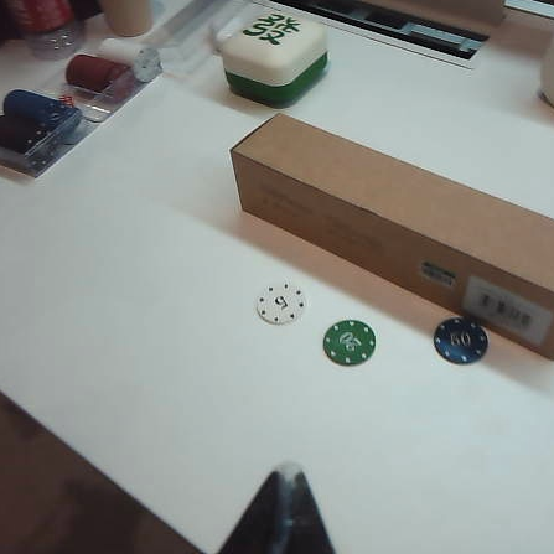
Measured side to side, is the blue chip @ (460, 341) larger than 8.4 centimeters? nope
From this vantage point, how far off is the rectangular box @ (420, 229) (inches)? Roughly 15.6 inches from the viewpoint.
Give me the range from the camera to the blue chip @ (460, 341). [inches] The blue chip @ (460, 341) sits about 16.2 inches away.
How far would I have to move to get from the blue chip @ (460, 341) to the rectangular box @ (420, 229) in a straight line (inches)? Close to 3.5 inches.
